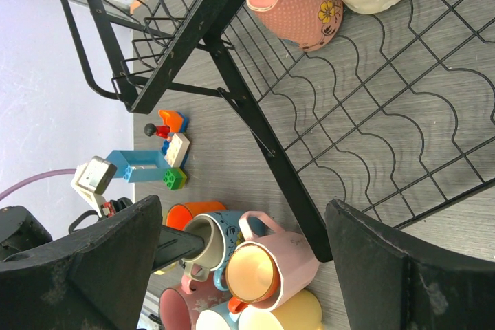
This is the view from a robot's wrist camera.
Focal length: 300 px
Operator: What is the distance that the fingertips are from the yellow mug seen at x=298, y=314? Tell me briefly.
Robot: approx 289 millimeters
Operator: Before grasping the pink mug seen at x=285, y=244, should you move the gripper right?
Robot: Yes.
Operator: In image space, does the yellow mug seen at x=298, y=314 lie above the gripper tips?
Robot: No.
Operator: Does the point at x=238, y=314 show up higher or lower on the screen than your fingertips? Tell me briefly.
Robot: In the image, the point at x=238, y=314 appears lower than the fingertips.
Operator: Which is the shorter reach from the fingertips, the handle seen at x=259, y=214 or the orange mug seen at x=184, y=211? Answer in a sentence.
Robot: The answer is the handle.
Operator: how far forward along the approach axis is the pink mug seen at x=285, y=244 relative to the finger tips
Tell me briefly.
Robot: Estimated 82 millimeters.
